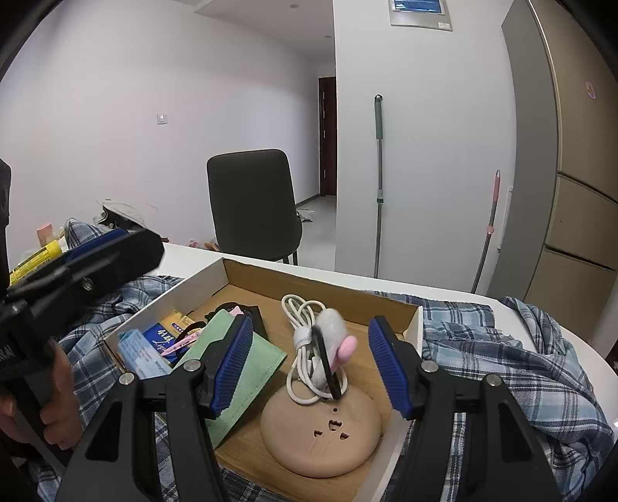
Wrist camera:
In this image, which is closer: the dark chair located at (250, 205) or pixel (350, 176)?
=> the dark chair located at (250, 205)
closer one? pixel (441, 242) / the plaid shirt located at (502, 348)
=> the plaid shirt located at (502, 348)
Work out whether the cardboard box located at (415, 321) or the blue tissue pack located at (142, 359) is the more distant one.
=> the cardboard box
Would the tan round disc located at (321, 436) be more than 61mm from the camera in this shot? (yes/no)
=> yes
